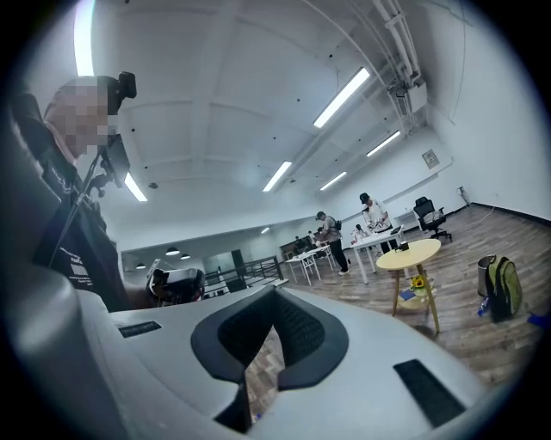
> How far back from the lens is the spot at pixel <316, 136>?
about 10.8 feet
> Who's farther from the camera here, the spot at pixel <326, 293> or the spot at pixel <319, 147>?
the spot at pixel <319, 147>
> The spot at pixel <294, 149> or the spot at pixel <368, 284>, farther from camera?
the spot at pixel <294, 149>
